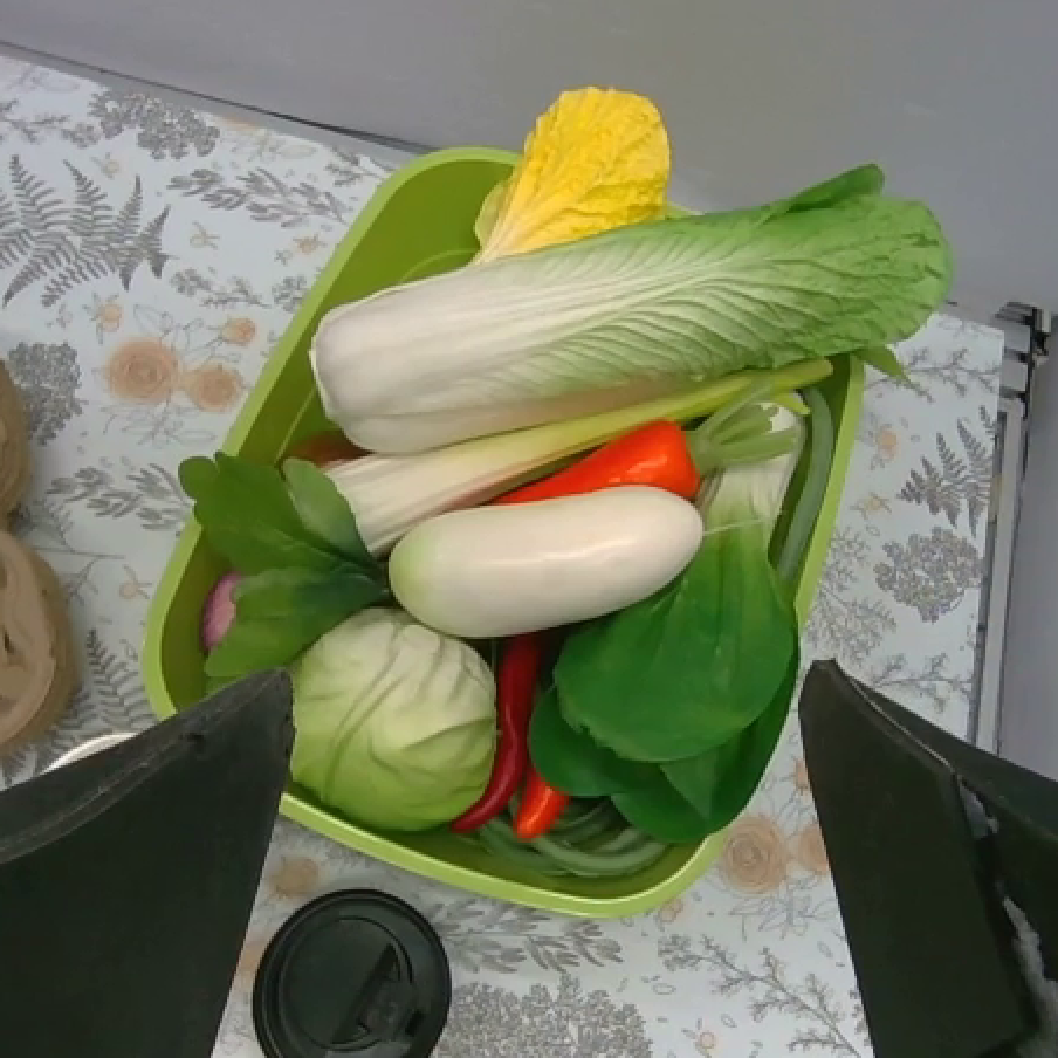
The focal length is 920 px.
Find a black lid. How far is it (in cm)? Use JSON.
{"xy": [354, 972], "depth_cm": 44.0}
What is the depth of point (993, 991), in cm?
8.5
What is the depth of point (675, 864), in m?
0.403
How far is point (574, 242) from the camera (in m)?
0.407
